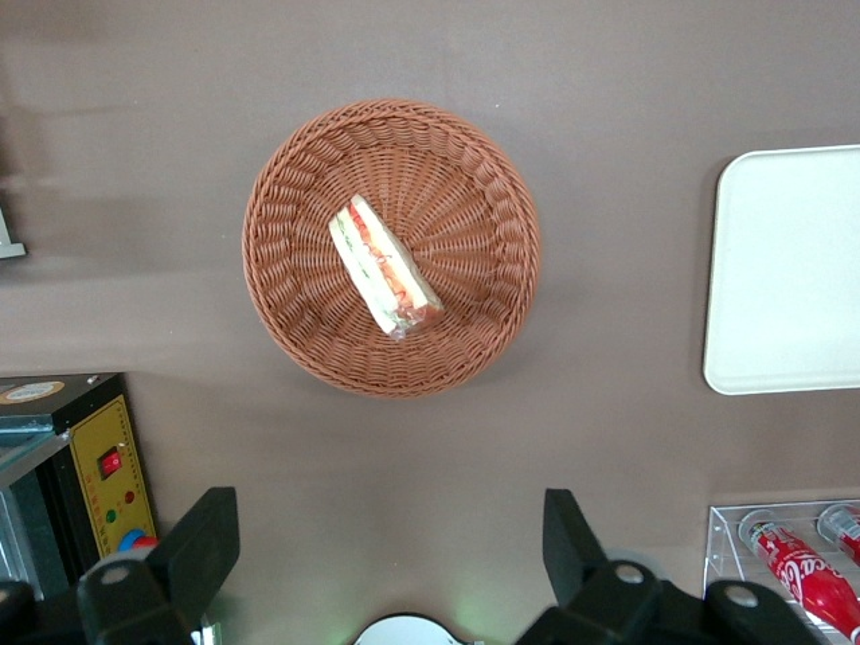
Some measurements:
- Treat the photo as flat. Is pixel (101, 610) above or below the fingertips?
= Below.
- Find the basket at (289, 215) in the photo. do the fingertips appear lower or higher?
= Lower.
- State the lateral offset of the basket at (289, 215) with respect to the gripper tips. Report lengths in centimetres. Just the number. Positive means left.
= 13.5
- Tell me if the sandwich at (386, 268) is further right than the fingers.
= No.
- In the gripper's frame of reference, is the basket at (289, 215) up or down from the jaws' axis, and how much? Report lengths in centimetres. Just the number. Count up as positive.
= 10.6
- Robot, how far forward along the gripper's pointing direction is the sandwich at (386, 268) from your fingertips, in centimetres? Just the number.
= 32.8
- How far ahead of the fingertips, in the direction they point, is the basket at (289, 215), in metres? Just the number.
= 0.399
